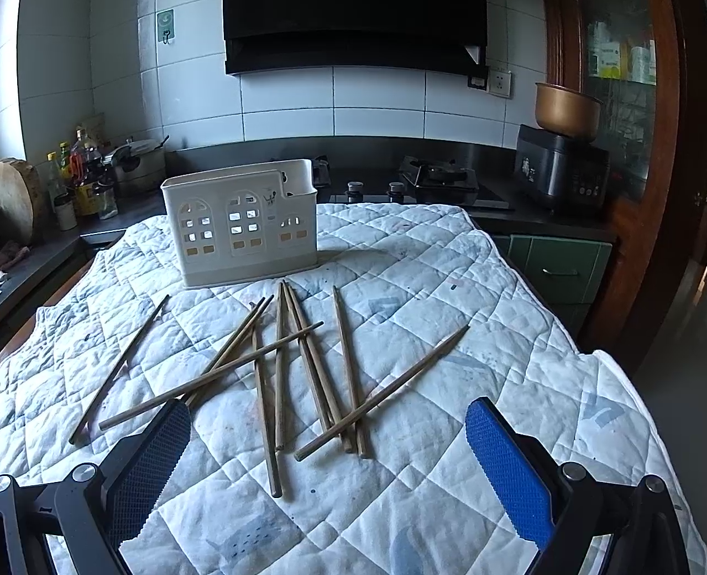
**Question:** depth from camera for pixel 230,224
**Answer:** 40.2 cm

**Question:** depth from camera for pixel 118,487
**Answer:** 5.4 cm

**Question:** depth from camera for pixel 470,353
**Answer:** 33.3 cm

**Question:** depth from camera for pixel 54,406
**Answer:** 23.1 cm

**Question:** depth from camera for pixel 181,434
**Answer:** 9.3 cm

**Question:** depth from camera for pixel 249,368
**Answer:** 30.9 cm

